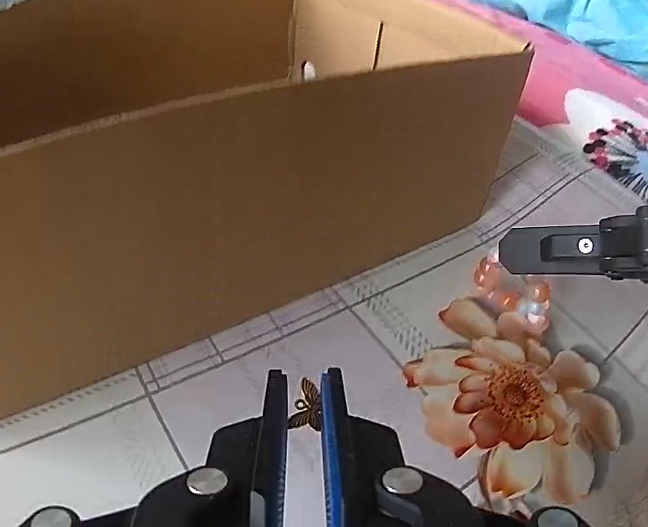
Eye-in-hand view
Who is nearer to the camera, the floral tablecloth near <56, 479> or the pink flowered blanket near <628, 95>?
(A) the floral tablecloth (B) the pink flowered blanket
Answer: (A)
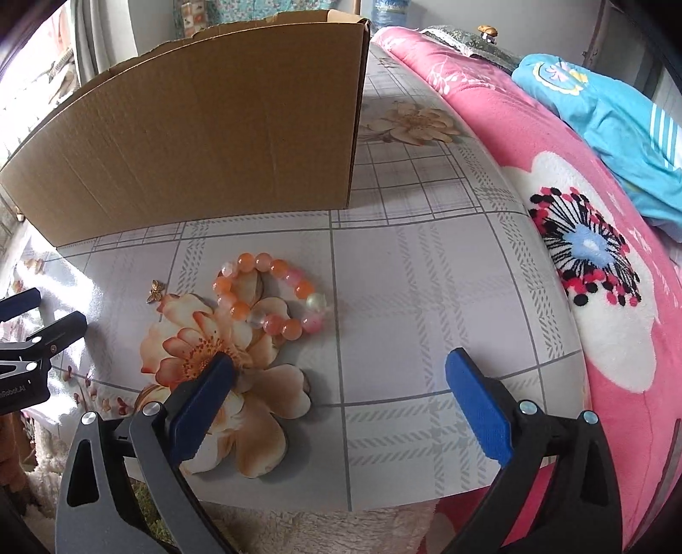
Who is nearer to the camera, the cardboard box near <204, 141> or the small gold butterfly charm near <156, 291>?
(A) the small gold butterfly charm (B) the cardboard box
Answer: (B)
